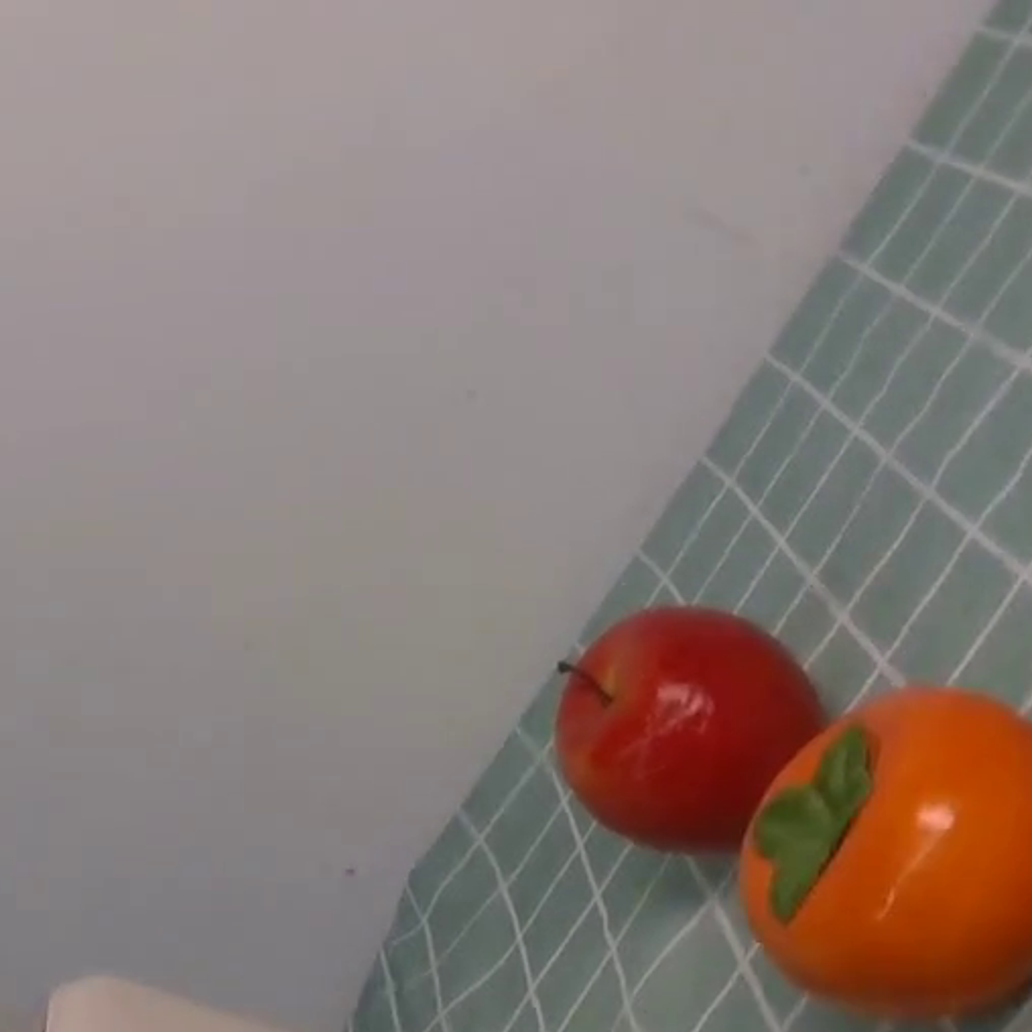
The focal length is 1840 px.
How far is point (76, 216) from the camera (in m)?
0.744
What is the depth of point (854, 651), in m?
0.587
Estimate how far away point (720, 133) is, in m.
0.738
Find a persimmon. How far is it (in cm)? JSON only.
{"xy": [919, 856], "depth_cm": 40.9}
